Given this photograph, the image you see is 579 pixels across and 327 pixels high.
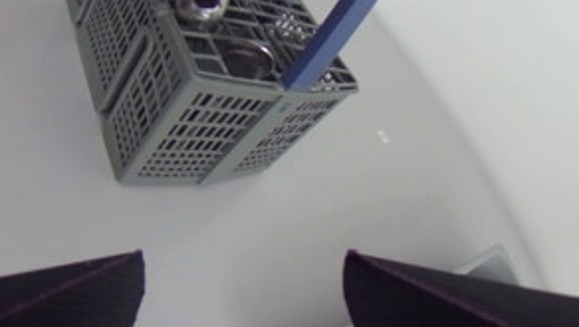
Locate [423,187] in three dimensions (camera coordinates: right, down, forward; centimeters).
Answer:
(17.5, 3.2, 57.1)

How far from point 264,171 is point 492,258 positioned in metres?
0.289

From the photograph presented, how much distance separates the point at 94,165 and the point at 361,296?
9.62 inches

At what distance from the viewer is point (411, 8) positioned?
0.817m

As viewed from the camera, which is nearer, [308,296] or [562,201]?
[308,296]

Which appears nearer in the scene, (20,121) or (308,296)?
(20,121)

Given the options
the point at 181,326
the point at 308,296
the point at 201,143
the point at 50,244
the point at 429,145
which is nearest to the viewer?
the point at 50,244

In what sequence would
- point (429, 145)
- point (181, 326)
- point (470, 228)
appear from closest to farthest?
point (181, 326)
point (470, 228)
point (429, 145)

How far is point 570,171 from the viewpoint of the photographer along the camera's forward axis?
0.653 meters

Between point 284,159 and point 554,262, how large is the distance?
565mm

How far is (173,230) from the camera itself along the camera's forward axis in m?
0.305

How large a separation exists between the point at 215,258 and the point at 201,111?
4.50 inches

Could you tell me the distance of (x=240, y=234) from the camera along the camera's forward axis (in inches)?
13.47

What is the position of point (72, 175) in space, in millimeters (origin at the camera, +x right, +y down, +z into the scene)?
(-144, 9, 277)

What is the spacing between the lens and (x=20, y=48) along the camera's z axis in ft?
0.988

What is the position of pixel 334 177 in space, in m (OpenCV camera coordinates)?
(0.046, 0.014, 0.459)

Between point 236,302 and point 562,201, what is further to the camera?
point 562,201

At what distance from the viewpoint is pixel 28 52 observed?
0.999 feet

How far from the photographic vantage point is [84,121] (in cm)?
30.6

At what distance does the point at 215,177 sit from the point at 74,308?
273 millimetres

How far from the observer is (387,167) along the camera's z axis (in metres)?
0.541

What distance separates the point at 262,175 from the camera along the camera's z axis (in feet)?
1.295

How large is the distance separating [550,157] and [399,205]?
364mm
